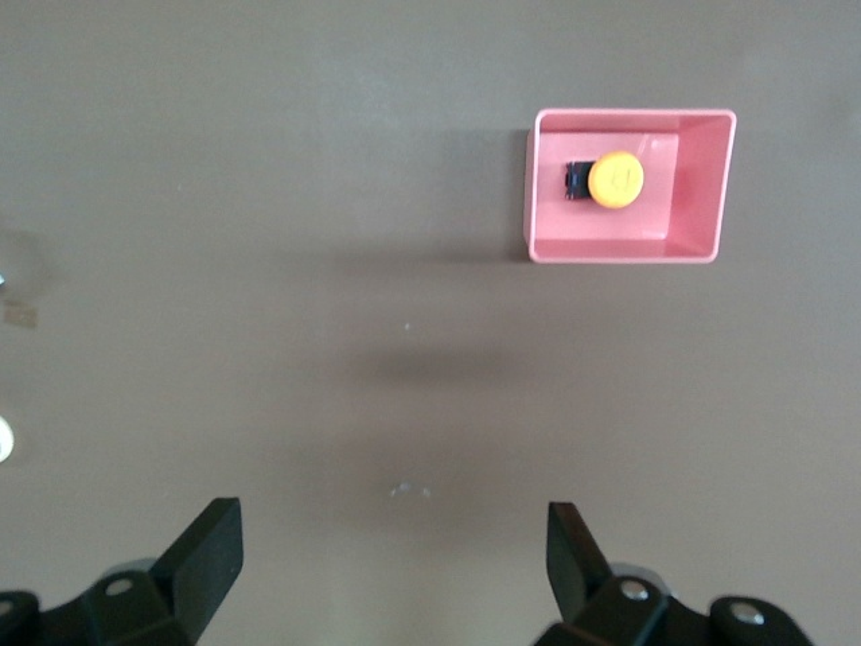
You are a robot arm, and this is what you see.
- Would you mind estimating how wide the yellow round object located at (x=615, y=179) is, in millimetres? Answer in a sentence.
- For the yellow round object located at (x=615, y=179), the width is 40 millimetres.
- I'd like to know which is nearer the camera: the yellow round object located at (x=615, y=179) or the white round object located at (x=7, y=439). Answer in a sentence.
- When the yellow round object located at (x=615, y=179) and the white round object located at (x=7, y=439) are compared by distance to the camera, the closer is the yellow round object.
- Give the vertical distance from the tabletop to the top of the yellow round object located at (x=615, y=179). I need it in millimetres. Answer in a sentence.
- The top of the yellow round object located at (x=615, y=179) is 83 millimetres above the tabletop.
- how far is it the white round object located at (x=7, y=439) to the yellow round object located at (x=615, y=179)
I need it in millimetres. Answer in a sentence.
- Measured point to point, the white round object located at (x=7, y=439) and the yellow round object located at (x=615, y=179) are 601 millimetres apart.
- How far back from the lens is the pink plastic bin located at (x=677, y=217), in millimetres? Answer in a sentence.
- The picture puts the pink plastic bin located at (x=677, y=217) at a depth of 444 millimetres.
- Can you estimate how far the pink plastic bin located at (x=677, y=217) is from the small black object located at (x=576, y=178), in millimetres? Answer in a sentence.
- From the small black object located at (x=576, y=178) to the pink plastic bin located at (x=677, y=217) it is 104 millimetres.
